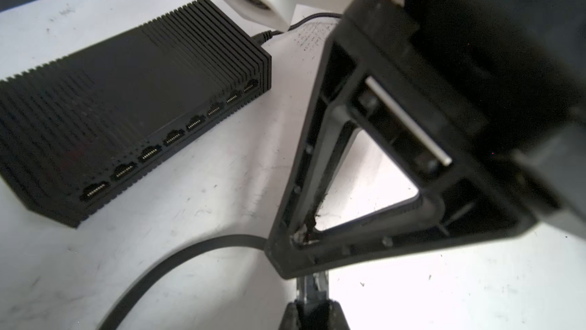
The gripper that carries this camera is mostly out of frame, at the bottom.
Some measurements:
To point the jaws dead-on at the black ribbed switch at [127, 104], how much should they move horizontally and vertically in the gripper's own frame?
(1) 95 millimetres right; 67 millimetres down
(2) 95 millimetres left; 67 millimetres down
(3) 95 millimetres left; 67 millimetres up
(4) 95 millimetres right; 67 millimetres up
3

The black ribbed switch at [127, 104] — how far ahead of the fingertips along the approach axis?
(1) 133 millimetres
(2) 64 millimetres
2

